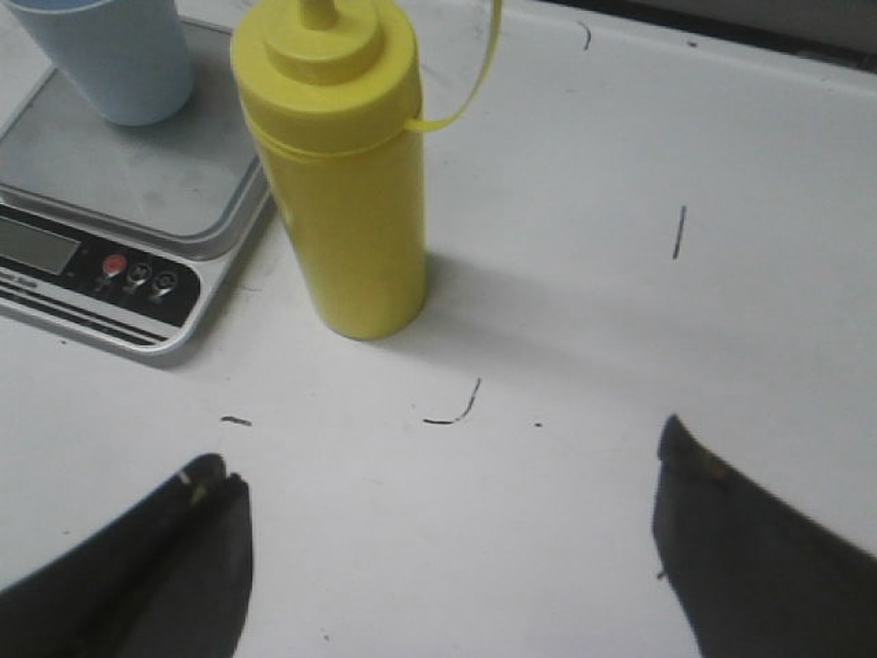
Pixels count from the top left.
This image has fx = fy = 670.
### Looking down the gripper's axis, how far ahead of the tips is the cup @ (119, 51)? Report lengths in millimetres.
approximately 234 mm

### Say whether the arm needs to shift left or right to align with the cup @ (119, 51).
left

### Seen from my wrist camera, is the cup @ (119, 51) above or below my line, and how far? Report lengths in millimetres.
up 74 mm

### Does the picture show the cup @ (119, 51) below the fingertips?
no

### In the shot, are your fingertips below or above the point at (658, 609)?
above

